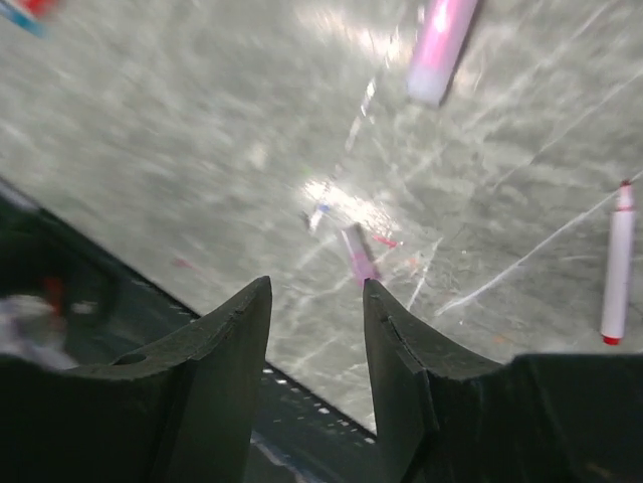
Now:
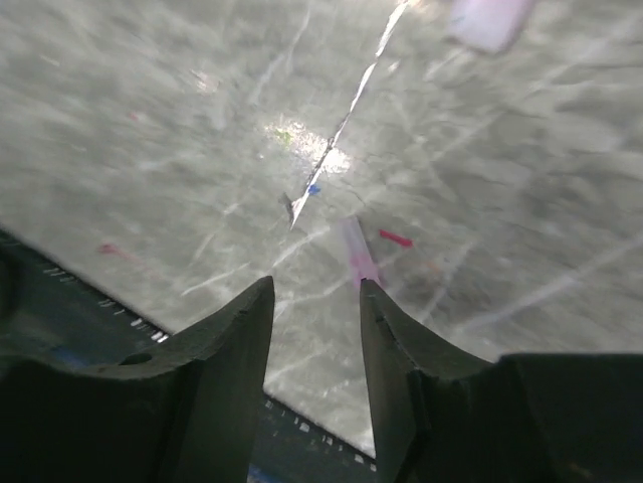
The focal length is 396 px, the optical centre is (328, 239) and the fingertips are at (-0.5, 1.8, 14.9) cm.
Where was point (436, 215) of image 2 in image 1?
[411, 221]
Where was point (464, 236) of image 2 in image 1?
[433, 236]
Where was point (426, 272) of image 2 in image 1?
[408, 266]
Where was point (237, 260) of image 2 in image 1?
[271, 265]
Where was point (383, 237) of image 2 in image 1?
[375, 241]
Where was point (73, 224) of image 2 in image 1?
[157, 246]
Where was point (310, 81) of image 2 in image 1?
[320, 133]
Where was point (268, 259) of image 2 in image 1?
[293, 263]
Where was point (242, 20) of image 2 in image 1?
[275, 98]
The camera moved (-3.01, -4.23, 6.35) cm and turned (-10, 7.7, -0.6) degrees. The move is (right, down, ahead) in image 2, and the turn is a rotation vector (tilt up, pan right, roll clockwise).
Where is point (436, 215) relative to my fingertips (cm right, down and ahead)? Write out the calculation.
Same point in image 1: (411, 221)
Lens distortion: small
With the camera's turn undone = (411, 221) rotated by (10, -7.7, 0.6) degrees = (358, 152)
Parallax in x = 358 - 436 = -78 px
Pixels from centre = 358 - 328 = 30 px
Depth = (focal length · move right - pixels from centre · move ahead) / parallax = (396 · (-3.01) - 30 · 6.35) / (-78) = (-1191.96 - 190.5) / (-78) = -1382.46 / (-78) = 17.7 cm
Right of the camera = (x - centre x) · depth / focal length = (436 - 328) · 17.7 / 396 = 4.8 cm
Down from the camera = (y - centre y) · depth / focal length = (215 - 239) · 17.7 / 396 = -1.1 cm
From the fingertips = (right, down, depth) - fingertips = (4.8, -1.1, 17.7) - (-0.5, 1.8, 14.9) = (5.3, -2.9, 2.8) cm
Is that point where the fingertips would close? no
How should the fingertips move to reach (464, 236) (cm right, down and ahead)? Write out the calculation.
Same point in image 1: (433, 236)
Lens distortion: small
With the camera's turn undone = (433, 236) rotated by (10, -7.7, 0.6) degrees = (379, 168)
Parallax in x = 379 - 464 = -85 px
Pixels from centre = 379 - 328 = 51 px
Depth = (focal length · move right - pixels from centre · move ahead) / parallax = (396 · (-3.01) - 51 · 6.35) / (-85) = (-1191.96 - 323.85) / (-85) = -1515.81 / (-85) = 17.8 cm
Right of the camera = (x - centre x) · depth / focal length = (464 - 328) · 17.8 / 396 = 6.1 cm
Down from the camera = (y - centre y) · depth / focal length = (236 - 239) · 17.8 / 396 = -0.1 cm
From the fingertips = (right, down, depth) - fingertips = (6.1, -0.1, 17.8) - (-0.5, 1.8, 14.9) = (6.6, -1.9, 2.9) cm
Is that point where the fingertips would close? no
